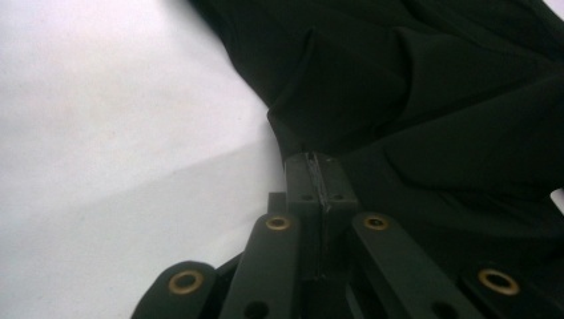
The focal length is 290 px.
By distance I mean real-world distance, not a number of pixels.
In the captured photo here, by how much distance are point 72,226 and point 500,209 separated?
0.705 ft

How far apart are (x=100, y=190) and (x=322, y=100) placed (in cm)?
10.6

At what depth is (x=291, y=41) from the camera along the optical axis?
0.153 metres

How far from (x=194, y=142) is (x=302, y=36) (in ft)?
0.276

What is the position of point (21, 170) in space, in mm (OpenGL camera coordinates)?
(-94, -4, -103)

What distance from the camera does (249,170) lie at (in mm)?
130

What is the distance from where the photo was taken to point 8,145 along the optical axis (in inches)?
4.15

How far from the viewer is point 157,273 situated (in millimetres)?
104

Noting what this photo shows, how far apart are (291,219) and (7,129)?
0.114m

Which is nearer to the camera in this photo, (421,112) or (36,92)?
(36,92)

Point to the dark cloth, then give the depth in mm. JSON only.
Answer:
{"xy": [431, 100], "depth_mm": 169}

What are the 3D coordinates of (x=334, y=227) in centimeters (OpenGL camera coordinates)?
(1.4, -1.8, -7.6)

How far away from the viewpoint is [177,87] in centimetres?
13.6

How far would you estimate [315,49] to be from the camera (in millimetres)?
153

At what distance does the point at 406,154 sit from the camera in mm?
151

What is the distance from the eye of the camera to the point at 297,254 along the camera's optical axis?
2.45 inches

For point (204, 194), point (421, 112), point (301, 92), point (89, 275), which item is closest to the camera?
point (89, 275)

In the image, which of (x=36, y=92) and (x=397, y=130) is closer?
(x=36, y=92)
